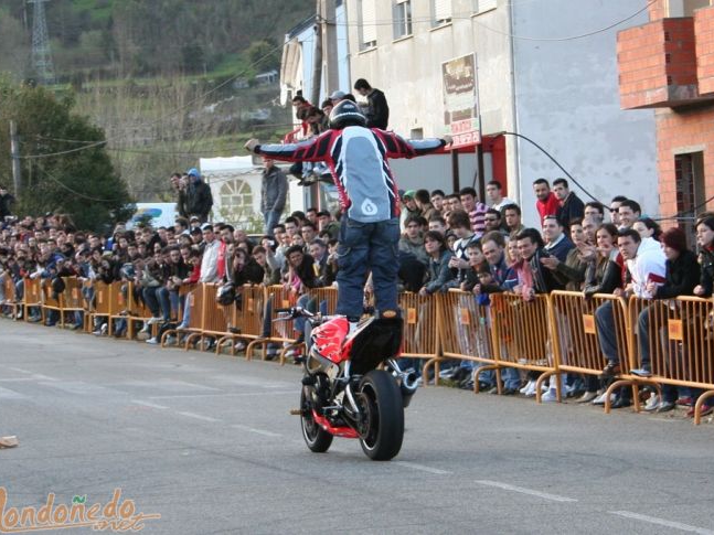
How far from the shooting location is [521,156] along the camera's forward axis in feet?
106

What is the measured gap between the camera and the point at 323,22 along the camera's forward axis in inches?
1175

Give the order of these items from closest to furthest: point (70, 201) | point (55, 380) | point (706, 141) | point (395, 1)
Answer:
point (55, 380) → point (706, 141) → point (395, 1) → point (70, 201)

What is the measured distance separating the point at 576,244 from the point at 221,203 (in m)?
58.9

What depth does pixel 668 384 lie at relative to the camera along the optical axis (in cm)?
1384

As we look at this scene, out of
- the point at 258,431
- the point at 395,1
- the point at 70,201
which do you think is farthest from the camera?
the point at 70,201

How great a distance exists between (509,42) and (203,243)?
32.9 feet

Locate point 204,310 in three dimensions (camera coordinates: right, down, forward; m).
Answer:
(-2.43, 0.69, 24.38)

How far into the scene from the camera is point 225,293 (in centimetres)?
2314

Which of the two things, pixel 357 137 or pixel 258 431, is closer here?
pixel 357 137

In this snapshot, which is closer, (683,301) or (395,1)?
(683,301)

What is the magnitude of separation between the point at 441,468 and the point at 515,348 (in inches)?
239

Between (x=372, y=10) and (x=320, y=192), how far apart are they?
6.63 metres

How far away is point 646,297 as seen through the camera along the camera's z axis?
1391 centimetres

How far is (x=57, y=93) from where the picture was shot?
66.4 meters

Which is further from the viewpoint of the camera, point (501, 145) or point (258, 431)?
point (501, 145)

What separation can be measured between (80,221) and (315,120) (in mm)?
35638

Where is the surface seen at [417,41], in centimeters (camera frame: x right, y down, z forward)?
(147, -547, 3690)

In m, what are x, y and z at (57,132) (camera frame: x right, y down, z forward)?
(-11.78, -5.30, 60.15)

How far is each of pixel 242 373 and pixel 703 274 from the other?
782 cm

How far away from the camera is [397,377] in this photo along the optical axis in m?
10.5

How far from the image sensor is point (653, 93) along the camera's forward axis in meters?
22.3

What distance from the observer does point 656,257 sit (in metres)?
13.9
